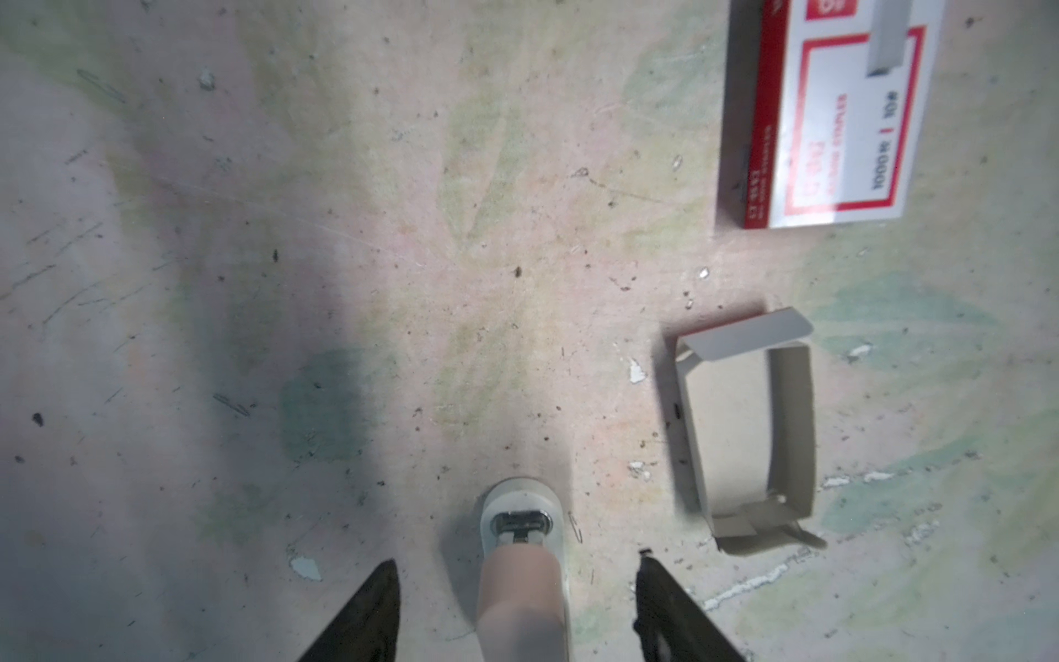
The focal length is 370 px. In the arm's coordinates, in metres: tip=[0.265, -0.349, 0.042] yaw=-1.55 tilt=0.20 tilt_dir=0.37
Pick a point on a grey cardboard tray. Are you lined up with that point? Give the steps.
Grey cardboard tray: pixel (744, 373)
Spot straight below the gripper: (518, 491)
Error right in the picture ≈ 0.067 m
Error up in the picture ≈ 0.042 m
Picture right, in the arm's axes = (cos(yaw), sin(yaw)) = (cos(-1.55), sin(-1.55)) = (0.021, -1.000)
Picture up, in the arm's axes = (-sin(yaw), cos(yaw)) = (1.000, 0.021)
Move = error right × picture right + error up × picture up = 0.067 × (0.021, -1.000) + 0.042 × (1.000, 0.021) = (0.043, -0.066) m
Goal = tip + move = (0.265, -0.349) + (0.043, -0.066) = (0.308, -0.415) m
Distance to move = √(0.043² + (-0.066)²) = 0.079 m
Lined up (within 0.02 m)? 0.079 ≥ 0.02, so no
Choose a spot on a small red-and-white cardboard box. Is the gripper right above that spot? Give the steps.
Small red-and-white cardboard box: pixel (847, 53)
Spot straight below the gripper: (518, 491)
Error right in the picture ≈ 0.068 m
Error up in the picture ≈ 0.111 m
Picture right, in the arm's axes = (cos(yaw), sin(yaw)) = (cos(-1.55), sin(-1.55)) = (0.021, -1.000)
Picture up, in the arm's axes = (-sin(yaw), cos(yaw)) = (1.000, 0.021)
Move = error right × picture right + error up × picture up = 0.068 × (0.021, -1.000) + 0.111 × (1.000, 0.021) = (0.112, -0.066) m
Goal = tip + move = (0.265, -0.349) + (0.112, -0.066) = (0.377, -0.415) m
Distance to move = √(0.112² + (-0.066)²) = 0.130 m
Lined up (within 0.02 m)? 0.130 ≥ 0.02, so no
